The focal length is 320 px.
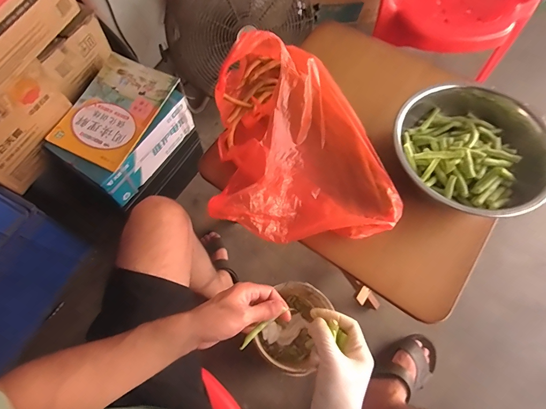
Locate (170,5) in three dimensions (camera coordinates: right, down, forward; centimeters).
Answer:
(-29.4, -57.0, 88.3)

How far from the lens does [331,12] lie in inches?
53.06

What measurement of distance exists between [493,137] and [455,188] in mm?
113

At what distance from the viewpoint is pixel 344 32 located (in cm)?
72.1

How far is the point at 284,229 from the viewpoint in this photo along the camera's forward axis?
1.675 feet

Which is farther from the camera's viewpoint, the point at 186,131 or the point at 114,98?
the point at 186,131

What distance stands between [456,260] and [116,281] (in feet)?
1.803

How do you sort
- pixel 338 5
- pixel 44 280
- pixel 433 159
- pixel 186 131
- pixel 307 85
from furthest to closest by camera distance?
pixel 338 5 → pixel 186 131 → pixel 44 280 → pixel 433 159 → pixel 307 85

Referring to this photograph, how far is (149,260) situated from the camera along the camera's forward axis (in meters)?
0.483

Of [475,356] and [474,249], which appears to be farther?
[475,356]

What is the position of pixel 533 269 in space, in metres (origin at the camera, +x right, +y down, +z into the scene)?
(0.789, 0.198, 1.075)

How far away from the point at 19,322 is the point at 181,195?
0.556 metres

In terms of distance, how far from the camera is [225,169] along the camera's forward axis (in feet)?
1.928

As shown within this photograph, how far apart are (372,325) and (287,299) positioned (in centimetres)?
25.5

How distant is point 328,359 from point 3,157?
78.4cm

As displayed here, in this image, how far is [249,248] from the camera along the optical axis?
1.019 meters

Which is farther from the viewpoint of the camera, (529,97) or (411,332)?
(529,97)

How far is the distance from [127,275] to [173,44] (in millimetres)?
800

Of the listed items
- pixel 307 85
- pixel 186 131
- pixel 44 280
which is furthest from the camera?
pixel 186 131

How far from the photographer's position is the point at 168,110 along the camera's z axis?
0.787 m

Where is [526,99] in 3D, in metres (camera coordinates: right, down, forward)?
(0.938, -0.393, 1.309)

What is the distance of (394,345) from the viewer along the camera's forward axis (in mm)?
913

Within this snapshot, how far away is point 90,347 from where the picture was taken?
0.365 m
